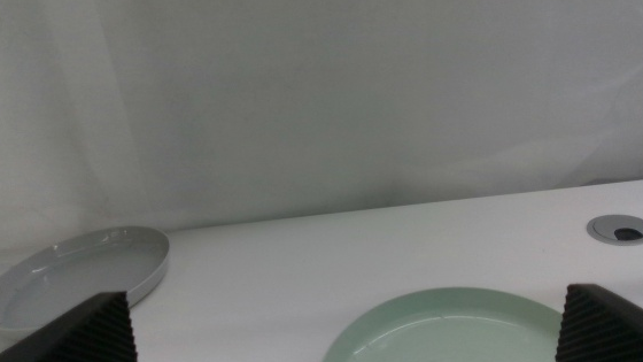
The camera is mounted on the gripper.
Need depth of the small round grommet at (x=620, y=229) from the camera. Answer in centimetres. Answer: 49.8 centimetres
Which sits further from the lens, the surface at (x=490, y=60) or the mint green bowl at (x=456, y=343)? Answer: the surface at (x=490, y=60)
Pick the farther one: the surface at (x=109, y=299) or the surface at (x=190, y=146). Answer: the surface at (x=190, y=146)
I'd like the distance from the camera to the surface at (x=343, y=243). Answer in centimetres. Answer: 55.3 centimetres
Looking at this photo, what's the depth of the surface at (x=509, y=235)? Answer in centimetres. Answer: 52.0 centimetres
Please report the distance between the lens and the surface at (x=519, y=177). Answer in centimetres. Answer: 63.1 centimetres
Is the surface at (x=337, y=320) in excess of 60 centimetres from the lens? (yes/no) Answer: no
